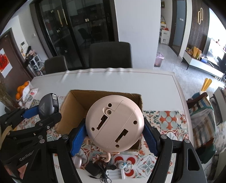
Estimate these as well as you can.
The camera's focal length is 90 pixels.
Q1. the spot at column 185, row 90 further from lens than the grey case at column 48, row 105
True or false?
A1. True

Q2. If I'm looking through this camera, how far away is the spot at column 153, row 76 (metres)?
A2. 0.47 m

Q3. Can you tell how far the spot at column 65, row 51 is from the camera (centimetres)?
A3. 144 cm

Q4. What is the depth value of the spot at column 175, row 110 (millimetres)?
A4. 335 mm

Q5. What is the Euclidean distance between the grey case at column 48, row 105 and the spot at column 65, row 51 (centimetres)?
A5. 188 cm

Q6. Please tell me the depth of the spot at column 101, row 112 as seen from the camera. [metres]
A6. 0.09 m

